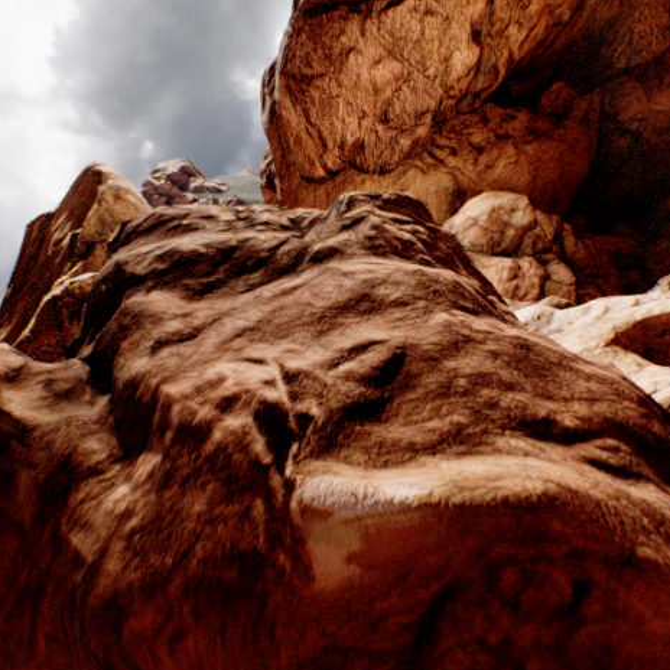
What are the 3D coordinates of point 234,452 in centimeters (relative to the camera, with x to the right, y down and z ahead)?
(-130, 152, 608)

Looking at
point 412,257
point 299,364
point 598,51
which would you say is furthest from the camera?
point 598,51

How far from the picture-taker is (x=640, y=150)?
1301 inches

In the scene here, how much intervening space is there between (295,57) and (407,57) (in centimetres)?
726

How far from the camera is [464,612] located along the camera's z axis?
4.74 m

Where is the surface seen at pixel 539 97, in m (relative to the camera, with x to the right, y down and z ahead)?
(14.87, -17.32, 32.76)

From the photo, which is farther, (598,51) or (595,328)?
(598,51)

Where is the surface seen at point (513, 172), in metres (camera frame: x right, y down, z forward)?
(12.63, -11.55, 32.08)

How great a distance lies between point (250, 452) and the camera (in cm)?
602

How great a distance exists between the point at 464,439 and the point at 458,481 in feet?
3.49

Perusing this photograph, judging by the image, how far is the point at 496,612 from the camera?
4.70 meters

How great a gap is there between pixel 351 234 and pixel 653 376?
8249 millimetres

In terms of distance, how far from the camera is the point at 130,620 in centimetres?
601

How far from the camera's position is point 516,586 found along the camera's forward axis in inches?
182

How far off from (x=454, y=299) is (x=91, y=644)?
779 cm

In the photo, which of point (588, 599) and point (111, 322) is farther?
point (111, 322)

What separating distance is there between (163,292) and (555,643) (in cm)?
964

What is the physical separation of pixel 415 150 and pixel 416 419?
2910cm

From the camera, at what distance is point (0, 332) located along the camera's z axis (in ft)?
91.8

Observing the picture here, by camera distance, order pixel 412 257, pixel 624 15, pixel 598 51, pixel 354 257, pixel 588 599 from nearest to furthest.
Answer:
pixel 588 599 < pixel 354 257 < pixel 412 257 < pixel 624 15 < pixel 598 51

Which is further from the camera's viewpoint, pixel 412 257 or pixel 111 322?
pixel 412 257

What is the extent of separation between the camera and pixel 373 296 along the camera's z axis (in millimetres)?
8959

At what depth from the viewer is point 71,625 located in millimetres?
7033
